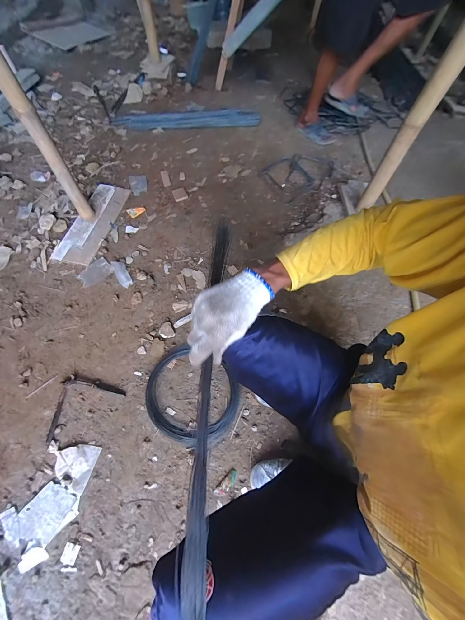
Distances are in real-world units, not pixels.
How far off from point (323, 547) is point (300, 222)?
115.3 cm

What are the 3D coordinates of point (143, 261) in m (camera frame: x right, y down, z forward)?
(-0.408, -0.222, 1.107)

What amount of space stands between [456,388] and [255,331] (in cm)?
28.8

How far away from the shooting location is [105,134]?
5.410 ft

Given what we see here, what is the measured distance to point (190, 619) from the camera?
0.792 ft

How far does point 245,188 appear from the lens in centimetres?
130.1

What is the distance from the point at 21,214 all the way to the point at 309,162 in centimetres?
156.4

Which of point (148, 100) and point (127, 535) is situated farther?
point (148, 100)

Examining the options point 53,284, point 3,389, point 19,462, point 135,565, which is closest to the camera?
point 135,565

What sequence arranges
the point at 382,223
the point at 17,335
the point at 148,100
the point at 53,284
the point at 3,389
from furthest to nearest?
1. the point at 148,100
2. the point at 53,284
3. the point at 17,335
4. the point at 3,389
5. the point at 382,223

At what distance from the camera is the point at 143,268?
109.0 centimetres

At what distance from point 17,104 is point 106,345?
853 millimetres

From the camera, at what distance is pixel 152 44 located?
1.96 m

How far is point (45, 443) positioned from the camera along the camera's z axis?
0.76 m

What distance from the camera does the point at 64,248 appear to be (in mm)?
1107

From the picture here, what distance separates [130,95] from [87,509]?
2630 millimetres

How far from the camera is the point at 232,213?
1218 millimetres

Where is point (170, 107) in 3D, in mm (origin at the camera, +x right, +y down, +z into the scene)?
(-473, -1553, 1846)

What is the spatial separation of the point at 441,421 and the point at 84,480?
2.938 feet

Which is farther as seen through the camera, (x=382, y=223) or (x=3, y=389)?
(x=3, y=389)

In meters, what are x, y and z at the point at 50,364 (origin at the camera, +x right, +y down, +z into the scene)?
(-0.657, 0.195, 0.870)

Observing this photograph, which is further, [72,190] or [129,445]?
[72,190]

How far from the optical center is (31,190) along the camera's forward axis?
1.34 metres
